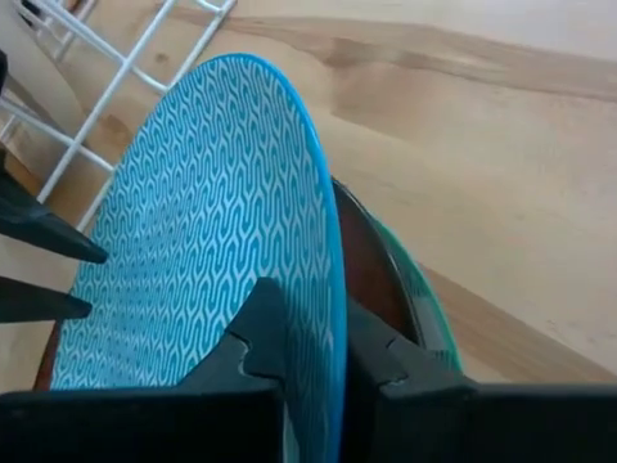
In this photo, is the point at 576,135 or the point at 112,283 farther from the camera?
the point at 112,283

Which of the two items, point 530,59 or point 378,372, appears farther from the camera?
point 530,59

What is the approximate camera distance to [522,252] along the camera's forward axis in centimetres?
15.1

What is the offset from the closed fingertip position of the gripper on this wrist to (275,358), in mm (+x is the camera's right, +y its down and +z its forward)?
(-8, 2, -43)

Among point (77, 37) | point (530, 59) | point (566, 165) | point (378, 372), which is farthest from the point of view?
point (77, 37)

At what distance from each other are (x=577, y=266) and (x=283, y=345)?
0.378ft

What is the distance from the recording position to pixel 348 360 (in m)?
0.070

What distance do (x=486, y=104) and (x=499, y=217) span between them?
1.99 inches

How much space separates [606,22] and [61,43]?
19.91 inches

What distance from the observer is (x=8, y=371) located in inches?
10.97

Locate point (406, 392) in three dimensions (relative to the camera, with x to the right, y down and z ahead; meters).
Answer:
(0.013, 0.021, 0.057)

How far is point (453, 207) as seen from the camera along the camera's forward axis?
0.168 metres

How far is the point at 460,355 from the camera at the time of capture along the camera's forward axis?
148 mm

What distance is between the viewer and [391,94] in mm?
202

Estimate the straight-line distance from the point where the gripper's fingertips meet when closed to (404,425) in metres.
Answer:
0.059

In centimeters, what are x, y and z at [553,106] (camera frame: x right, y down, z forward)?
(9.2, -4.7, 16.3)

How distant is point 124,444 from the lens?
0.035 metres

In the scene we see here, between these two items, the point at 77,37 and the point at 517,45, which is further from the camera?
the point at 77,37

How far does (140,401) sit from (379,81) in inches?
7.89

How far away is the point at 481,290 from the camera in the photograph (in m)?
0.153

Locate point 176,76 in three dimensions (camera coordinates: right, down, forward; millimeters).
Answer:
(-97, -114, 299)

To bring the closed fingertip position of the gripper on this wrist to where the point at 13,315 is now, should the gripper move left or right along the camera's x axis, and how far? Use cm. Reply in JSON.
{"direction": "left", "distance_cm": 13.3}

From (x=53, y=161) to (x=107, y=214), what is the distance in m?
0.200

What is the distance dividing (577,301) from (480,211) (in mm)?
44

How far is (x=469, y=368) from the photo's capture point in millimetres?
145

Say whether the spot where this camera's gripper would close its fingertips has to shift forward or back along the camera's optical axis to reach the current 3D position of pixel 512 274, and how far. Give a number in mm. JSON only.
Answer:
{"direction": "forward", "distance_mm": 40}

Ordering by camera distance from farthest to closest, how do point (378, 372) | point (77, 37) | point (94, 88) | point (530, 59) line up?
point (77, 37), point (94, 88), point (530, 59), point (378, 372)
